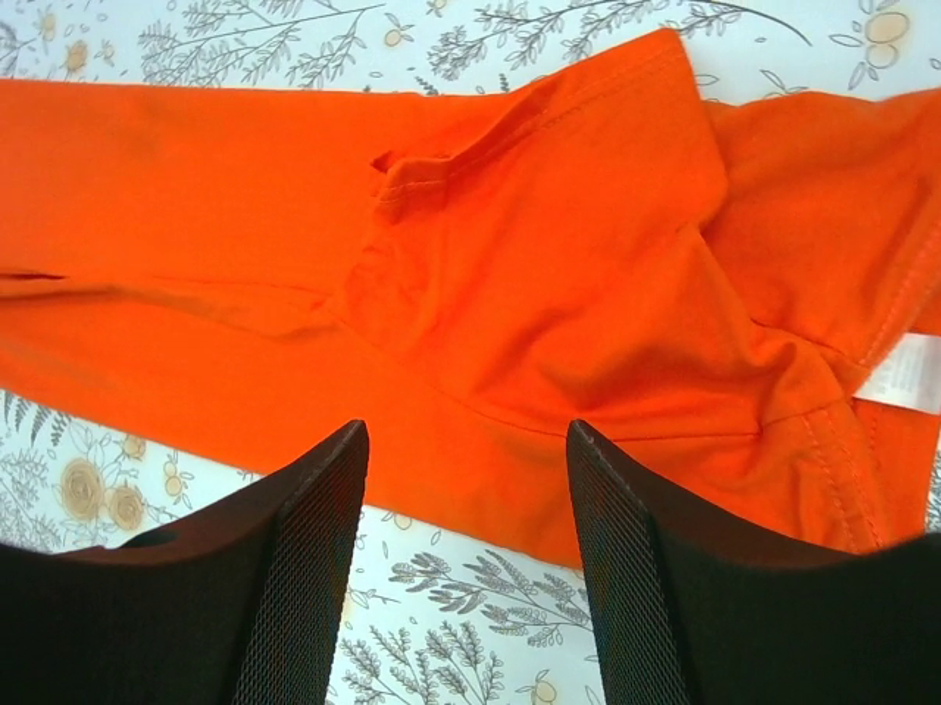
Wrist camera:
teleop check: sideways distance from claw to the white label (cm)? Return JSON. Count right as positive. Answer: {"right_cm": 15.3}
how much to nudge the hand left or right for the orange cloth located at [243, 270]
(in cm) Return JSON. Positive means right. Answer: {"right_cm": -12.0}
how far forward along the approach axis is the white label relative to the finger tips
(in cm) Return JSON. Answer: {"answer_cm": 4.2}
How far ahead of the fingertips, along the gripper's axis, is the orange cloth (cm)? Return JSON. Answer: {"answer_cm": 15.1}
